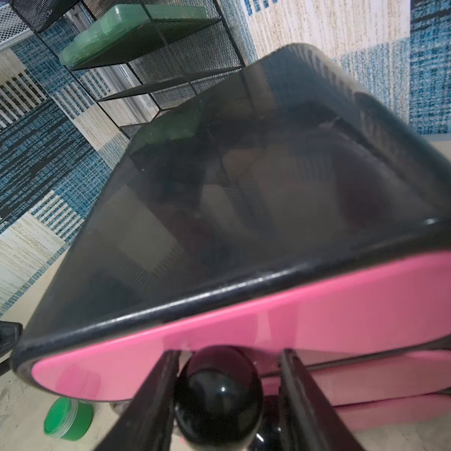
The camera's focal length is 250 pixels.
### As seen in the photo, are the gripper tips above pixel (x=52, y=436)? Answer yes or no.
yes

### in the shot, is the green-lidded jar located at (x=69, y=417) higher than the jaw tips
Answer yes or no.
no

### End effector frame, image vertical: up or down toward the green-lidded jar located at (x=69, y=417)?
down

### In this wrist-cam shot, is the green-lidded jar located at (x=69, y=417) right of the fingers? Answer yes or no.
no

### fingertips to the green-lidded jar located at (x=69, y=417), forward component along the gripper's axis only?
about 0.09 m

